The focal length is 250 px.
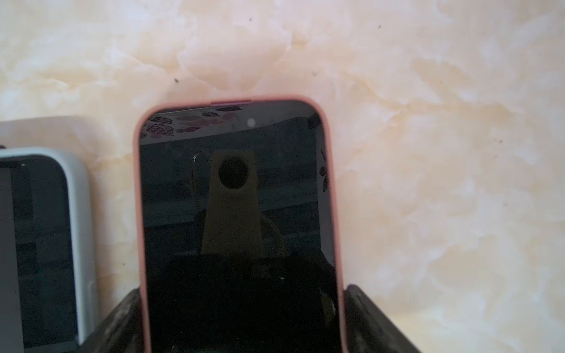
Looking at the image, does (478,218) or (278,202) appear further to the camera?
(478,218)

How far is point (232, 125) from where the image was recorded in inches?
3.54

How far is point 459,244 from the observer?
0.12m

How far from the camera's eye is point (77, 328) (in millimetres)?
80

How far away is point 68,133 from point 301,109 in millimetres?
93

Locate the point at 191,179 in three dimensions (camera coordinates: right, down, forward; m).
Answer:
(-0.034, 0.001, 0.087)

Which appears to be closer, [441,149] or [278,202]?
[278,202]

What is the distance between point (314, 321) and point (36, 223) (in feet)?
0.34

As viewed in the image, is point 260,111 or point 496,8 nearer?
point 260,111

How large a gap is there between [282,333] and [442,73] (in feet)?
0.40

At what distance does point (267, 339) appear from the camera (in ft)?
0.30

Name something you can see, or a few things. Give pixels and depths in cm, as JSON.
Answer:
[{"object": "grey-cased phone", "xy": [28, 256], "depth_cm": 7.6}, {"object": "pink-cased phone", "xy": [237, 217], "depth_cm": 9.1}]

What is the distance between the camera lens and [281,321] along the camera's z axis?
0.09 meters

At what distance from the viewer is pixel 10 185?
0.243 ft

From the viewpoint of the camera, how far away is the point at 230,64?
0.10 metres

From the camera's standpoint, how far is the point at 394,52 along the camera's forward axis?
115mm

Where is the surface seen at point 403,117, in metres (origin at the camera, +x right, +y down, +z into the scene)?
(0.051, -0.025, 0.116)
